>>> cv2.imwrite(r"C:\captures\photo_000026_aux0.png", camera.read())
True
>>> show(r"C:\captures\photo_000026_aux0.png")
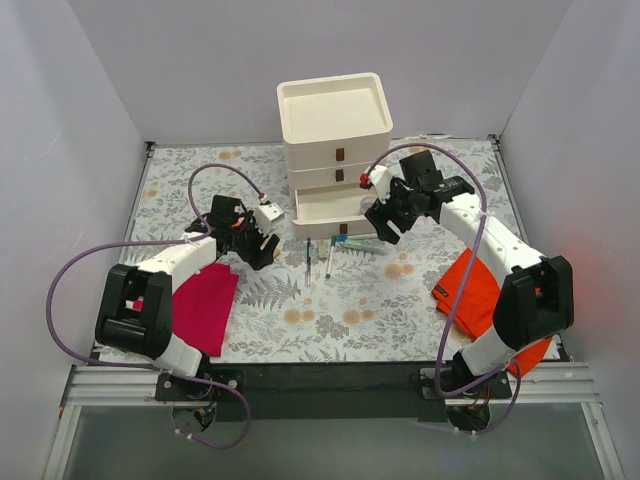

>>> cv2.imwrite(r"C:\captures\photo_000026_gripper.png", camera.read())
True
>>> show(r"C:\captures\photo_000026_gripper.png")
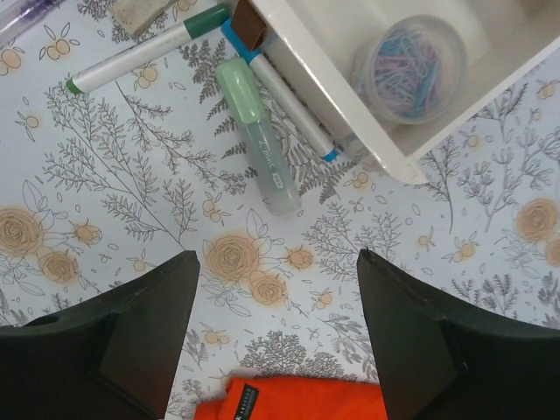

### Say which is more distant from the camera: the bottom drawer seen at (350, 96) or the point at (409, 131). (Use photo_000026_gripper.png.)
point at (409, 131)

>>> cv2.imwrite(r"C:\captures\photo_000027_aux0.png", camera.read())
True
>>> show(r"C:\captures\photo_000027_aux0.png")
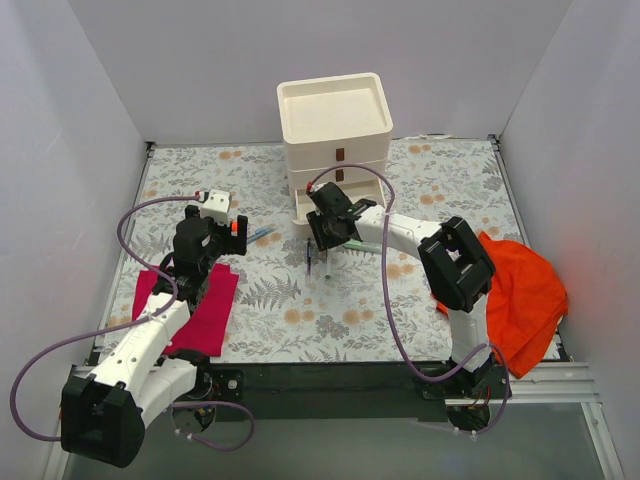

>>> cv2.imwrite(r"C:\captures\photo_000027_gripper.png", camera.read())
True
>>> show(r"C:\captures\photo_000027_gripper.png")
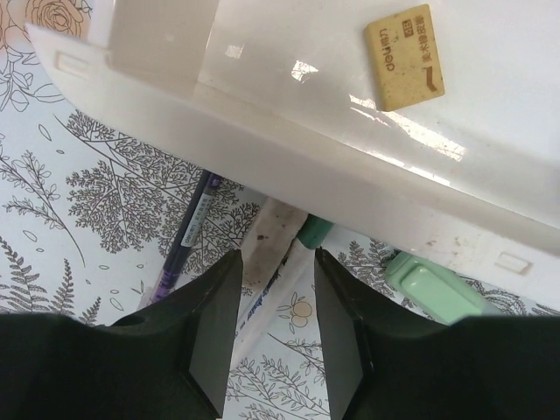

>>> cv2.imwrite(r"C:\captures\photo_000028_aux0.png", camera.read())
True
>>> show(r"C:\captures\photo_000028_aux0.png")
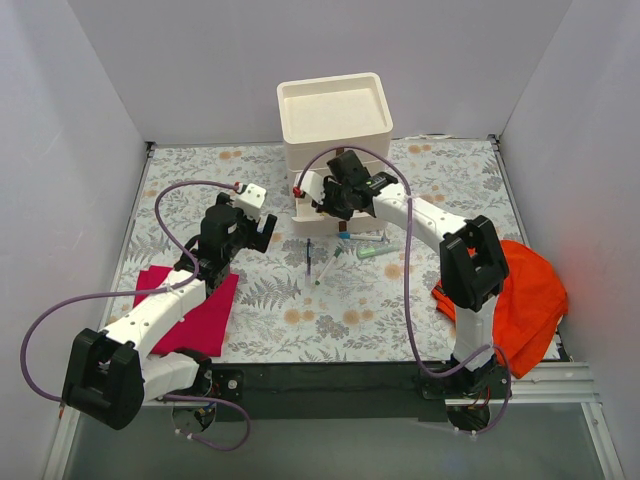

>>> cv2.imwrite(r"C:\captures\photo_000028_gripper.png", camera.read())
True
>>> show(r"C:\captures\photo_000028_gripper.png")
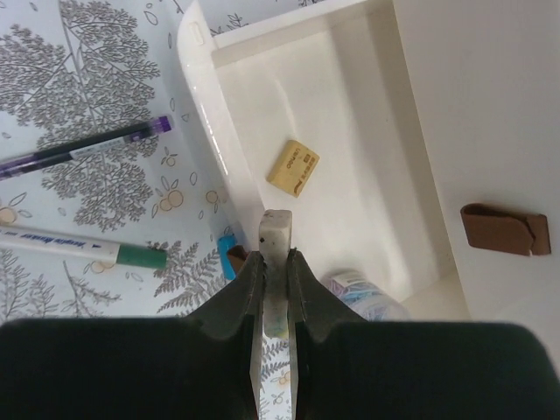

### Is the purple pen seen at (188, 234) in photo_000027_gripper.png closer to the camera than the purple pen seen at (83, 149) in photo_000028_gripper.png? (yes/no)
yes

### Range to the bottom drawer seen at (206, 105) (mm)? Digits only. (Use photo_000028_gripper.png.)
149

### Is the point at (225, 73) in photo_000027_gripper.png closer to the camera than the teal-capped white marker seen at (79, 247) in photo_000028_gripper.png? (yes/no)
yes

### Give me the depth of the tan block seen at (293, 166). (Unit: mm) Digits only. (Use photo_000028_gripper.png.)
225

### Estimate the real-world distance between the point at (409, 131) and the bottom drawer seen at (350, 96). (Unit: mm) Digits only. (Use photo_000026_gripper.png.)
65

